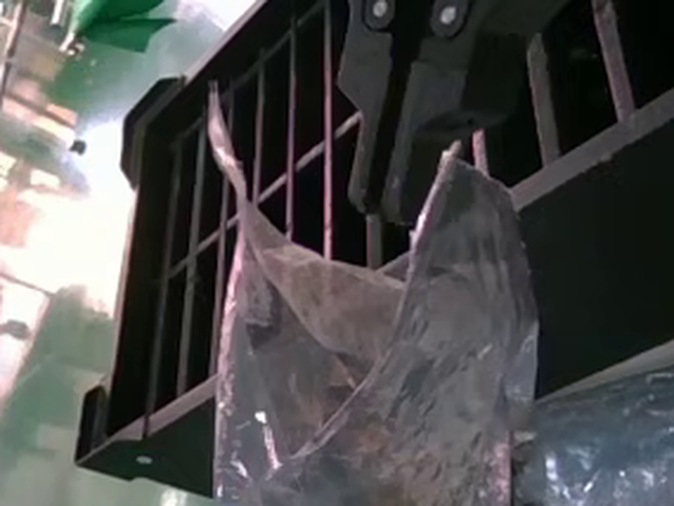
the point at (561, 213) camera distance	40.4 centimetres.
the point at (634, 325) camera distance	47.4 centimetres.
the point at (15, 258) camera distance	470.4 centimetres.
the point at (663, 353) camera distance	49.1 centimetres.
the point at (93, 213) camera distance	405.2 centimetres.
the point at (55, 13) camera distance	559.9 centimetres.
